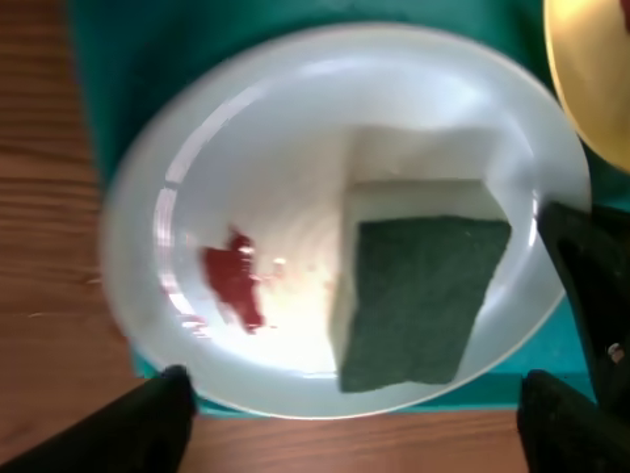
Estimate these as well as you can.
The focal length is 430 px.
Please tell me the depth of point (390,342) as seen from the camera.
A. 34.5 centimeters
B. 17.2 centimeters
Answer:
B.
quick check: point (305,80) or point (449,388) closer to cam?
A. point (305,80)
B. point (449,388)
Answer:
A.
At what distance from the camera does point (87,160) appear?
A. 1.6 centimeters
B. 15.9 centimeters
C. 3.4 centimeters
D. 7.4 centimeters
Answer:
B.
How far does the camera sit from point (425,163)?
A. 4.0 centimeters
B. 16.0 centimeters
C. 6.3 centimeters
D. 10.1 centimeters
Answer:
B.
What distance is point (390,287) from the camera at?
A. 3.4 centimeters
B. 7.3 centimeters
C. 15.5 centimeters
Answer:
C.
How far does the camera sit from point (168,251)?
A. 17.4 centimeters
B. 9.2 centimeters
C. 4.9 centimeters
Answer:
A.
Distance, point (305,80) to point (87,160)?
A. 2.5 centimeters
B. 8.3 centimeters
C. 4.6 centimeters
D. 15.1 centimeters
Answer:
B.
